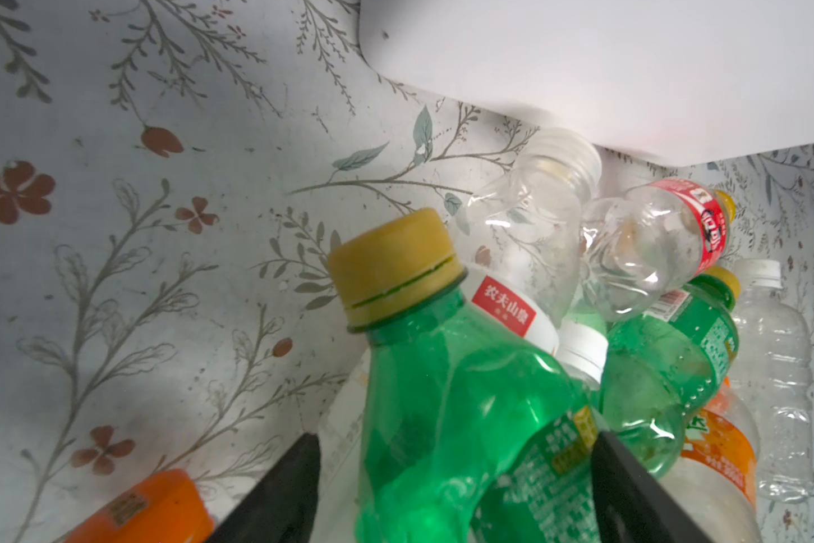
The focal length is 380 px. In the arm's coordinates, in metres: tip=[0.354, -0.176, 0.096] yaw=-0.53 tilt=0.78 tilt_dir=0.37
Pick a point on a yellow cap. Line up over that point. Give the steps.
Yellow cap: at (396, 264)
Where the gripper would land: (451, 458)
Offset right in the image ≈ -0.019 m
Offset up in the image ≈ 0.044 m
Image right, in the arm's axes = (cos(yaw), sin(yaw)) = (cos(-0.53), sin(-0.53)) = (0.863, -0.506)
Image up, in the arm's axes = (-sin(yaw), cos(yaw)) = (0.506, 0.863)
Move = offset right × image right + offset up × image up = -0.019 × (0.863, -0.506) + 0.044 × (0.506, 0.863) = (0.006, 0.048) m
New position = tip + move = (0.354, -0.176) + (0.006, 0.048) = (0.360, -0.128) m
Distance to move = √(0.006² + 0.048²) = 0.048 m
Lined up before the move (within 0.02 m)? 0.048 ≥ 0.02, so no
